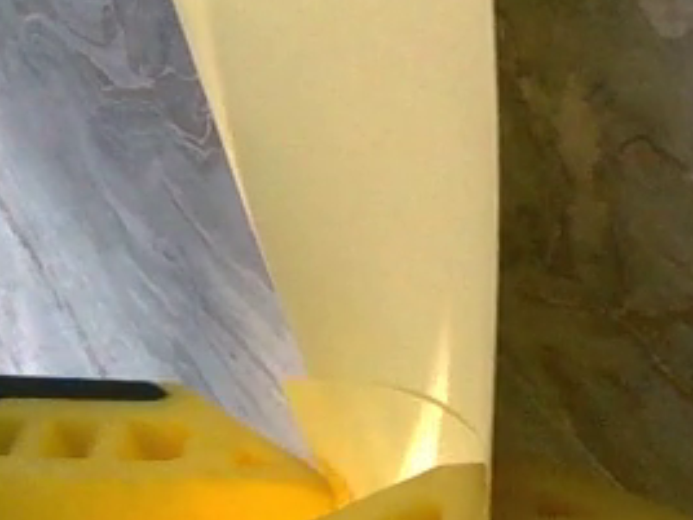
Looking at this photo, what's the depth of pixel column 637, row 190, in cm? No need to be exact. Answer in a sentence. Pixel column 637, row 190 has a depth from the camera of 9 centimeters.
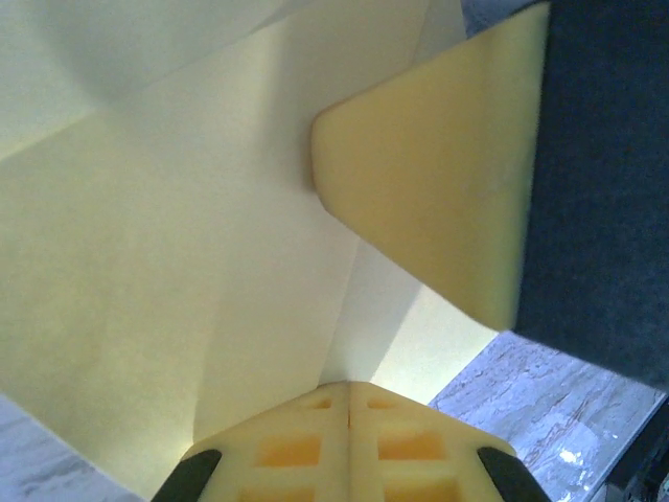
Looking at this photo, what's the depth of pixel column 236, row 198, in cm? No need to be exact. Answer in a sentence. Pixel column 236, row 198 has a depth from the camera of 7 centimeters.
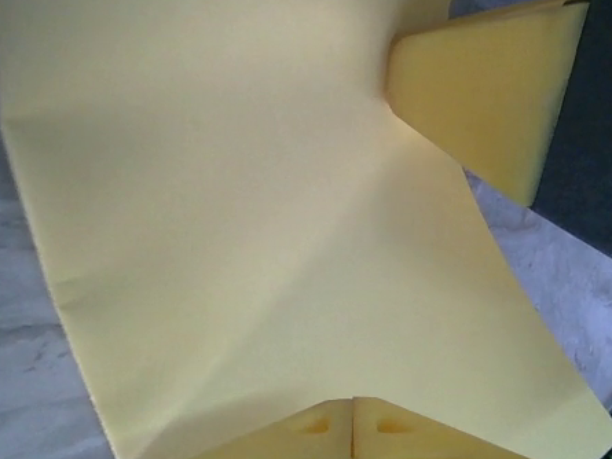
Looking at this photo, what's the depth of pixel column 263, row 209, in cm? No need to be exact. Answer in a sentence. Pixel column 263, row 209 has a depth from the camera of 10 centimeters.
